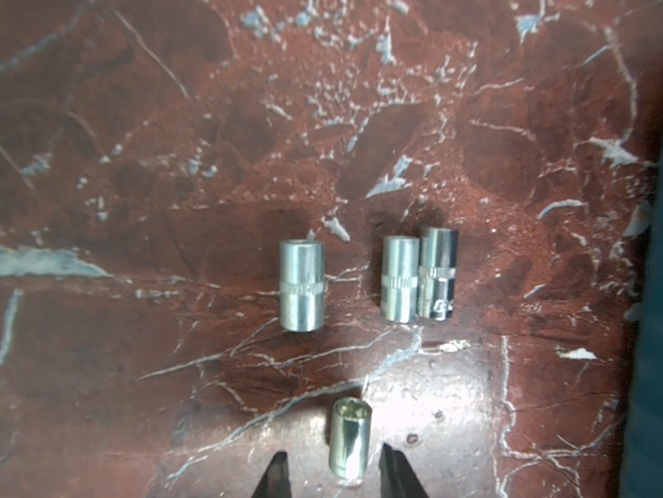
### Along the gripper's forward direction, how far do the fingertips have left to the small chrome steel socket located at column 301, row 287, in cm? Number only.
2.3

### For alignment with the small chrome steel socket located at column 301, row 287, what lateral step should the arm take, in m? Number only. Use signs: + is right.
-0.010

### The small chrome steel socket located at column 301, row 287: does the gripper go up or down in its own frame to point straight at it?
up

